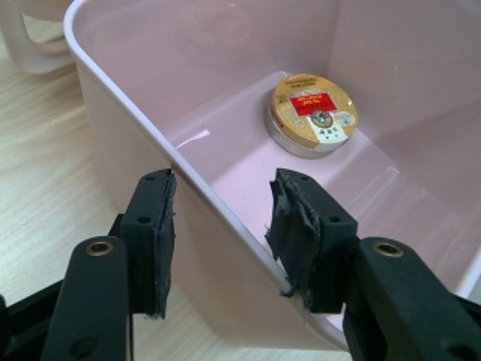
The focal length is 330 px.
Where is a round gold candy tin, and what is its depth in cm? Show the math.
Location: (310, 119)
Opposite edges: (277, 89), (342, 144)
Size in pixels = √((342 − 277)² + (144 − 89)²) = 85 px
Real size ≈ 6.6 cm
Distance from the camera = focal length × real size / size in pixels = 330 × 6.6 / 85 = 25.6 cm
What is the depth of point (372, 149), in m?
0.273
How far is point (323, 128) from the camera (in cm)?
24.8
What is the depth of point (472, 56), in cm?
19.4
